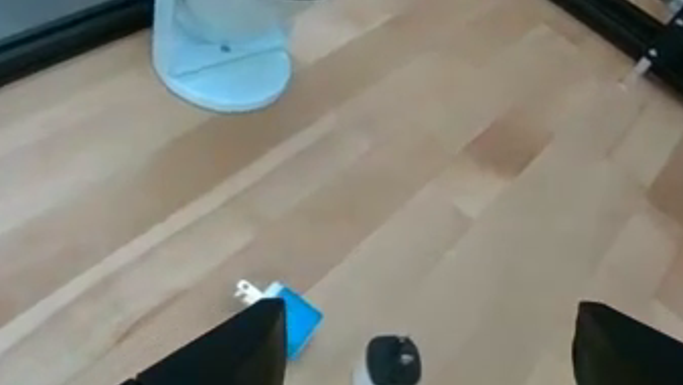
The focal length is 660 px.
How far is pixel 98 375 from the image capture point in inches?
13.42

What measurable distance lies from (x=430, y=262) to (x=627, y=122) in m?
0.320

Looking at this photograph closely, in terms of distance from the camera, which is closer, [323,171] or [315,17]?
[323,171]

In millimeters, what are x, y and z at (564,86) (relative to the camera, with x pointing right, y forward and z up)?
(225, 656, 107)

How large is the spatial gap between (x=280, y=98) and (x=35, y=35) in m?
0.175

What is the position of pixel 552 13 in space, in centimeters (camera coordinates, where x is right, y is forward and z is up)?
(24.2, 74.7, 20.5)

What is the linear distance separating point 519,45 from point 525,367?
376mm

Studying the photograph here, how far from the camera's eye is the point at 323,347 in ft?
1.278

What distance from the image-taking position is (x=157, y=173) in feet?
1.425

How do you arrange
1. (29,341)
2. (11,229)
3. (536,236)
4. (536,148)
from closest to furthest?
(29,341)
(11,229)
(536,236)
(536,148)

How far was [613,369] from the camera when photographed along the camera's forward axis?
8.9 cm

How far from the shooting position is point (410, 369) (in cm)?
35.0

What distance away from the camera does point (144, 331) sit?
0.364m

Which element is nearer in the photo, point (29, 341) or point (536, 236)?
point (29, 341)

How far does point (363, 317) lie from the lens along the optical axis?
0.412 metres

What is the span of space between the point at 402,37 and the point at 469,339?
31.3 cm

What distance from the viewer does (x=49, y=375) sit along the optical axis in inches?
13.15

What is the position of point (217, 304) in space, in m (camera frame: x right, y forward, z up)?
(-0.072, 0.387, -0.066)

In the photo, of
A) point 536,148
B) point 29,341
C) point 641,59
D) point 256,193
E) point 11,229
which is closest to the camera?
point 29,341

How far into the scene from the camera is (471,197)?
0.512 meters

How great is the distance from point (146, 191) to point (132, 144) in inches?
1.56

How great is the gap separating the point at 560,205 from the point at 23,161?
1.314 ft

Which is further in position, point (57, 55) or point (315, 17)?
point (315, 17)
